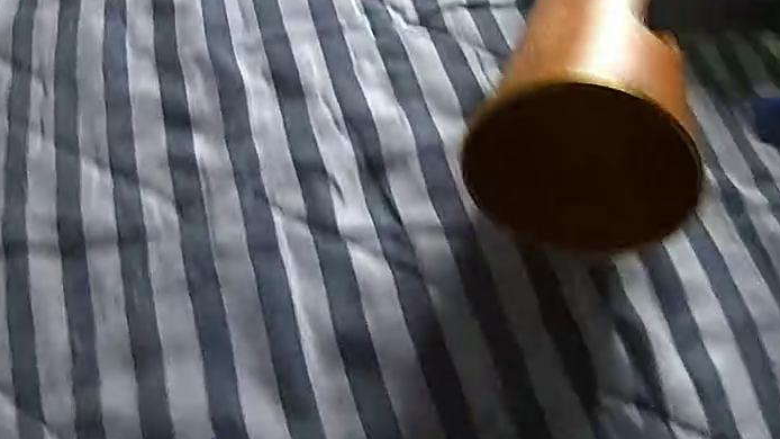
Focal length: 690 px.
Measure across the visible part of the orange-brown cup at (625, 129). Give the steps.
Actual size ≈ 6.6 cm
Edge pixels: (505, 65), (704, 171)
Size in pixels = sqrt((704 - 505)^2 + (171 - 65)^2) = 225 px
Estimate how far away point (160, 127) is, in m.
0.233
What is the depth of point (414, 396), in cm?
20.4
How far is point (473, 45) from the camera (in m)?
0.268
